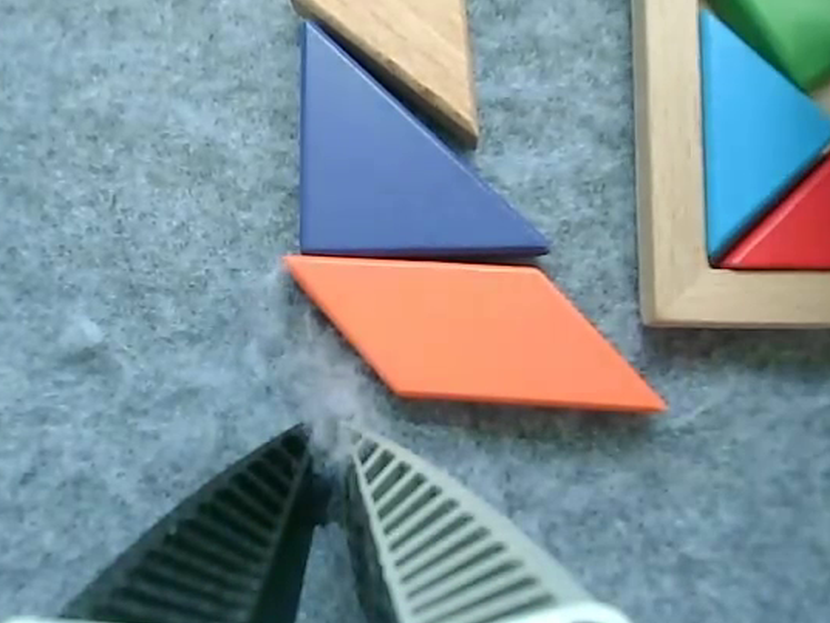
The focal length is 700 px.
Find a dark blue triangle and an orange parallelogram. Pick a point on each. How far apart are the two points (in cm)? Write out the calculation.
Dark blue triangle: at (390, 180), depth ≈ 13.0 cm
Orange parallelogram: at (475, 334), depth ≈ 12.5 cm
Difference across the image ≈ 3.3 cm
Depth difference = 13.0 − 12.5 = 0.5 cm
Distance = √(difference across the image² + depth difference²) = √(3.3² + 0.5²) = 3.3 cm
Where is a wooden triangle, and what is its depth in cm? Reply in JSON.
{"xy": [405, 33], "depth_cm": 13.3}
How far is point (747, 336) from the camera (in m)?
0.13
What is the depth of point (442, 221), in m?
0.13
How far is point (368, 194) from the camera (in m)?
0.13
